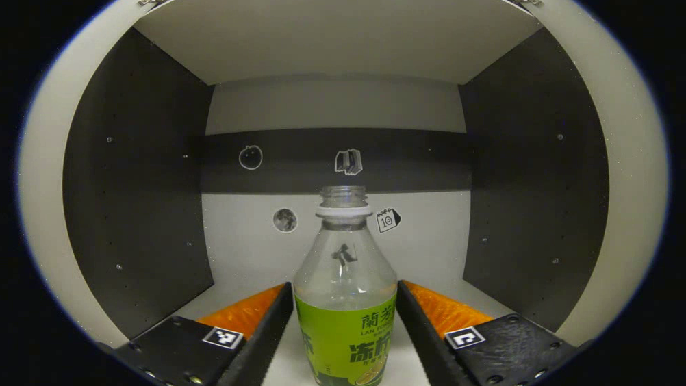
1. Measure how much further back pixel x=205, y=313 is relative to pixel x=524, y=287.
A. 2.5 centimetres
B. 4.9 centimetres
B
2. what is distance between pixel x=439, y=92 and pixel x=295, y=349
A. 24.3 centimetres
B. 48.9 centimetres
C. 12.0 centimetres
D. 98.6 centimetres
B
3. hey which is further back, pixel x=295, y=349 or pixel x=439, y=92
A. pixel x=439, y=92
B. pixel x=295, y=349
A
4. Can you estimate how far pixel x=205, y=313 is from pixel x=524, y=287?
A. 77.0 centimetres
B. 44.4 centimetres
B
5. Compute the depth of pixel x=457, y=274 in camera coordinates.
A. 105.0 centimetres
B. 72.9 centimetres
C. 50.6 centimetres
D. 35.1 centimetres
D
